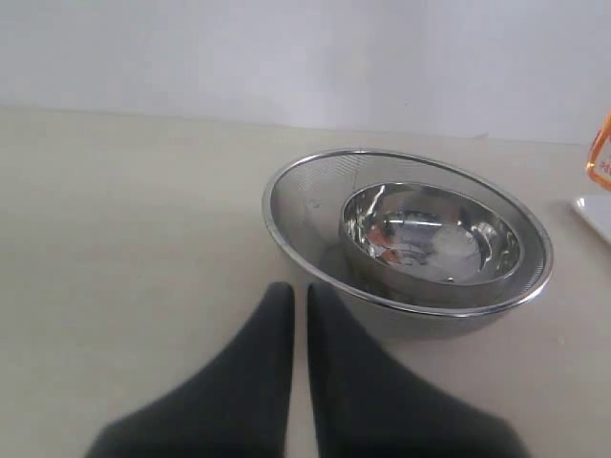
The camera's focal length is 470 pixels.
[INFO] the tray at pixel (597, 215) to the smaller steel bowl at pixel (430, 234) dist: 33.9 centimeters.
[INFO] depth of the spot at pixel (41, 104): 64.7 centimeters.
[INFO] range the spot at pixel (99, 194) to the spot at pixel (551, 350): 43.0 centimeters.
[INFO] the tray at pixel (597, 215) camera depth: 54.9 centimeters.
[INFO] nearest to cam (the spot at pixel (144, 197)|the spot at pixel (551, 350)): The spot at pixel (551, 350).
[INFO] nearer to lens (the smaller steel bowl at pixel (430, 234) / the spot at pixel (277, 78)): The smaller steel bowl at pixel (430, 234).
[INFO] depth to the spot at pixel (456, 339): 36.1 centimeters.
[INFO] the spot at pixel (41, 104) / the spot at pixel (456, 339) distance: 60.4 centimeters.
